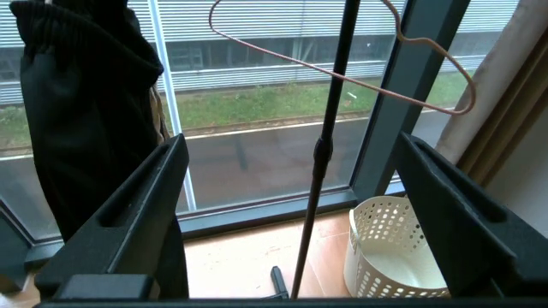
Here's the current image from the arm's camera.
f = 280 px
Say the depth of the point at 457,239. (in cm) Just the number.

13.0

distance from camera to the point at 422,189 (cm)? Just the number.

16.2

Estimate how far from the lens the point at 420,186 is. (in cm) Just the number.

16.4

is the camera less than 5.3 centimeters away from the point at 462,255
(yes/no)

No

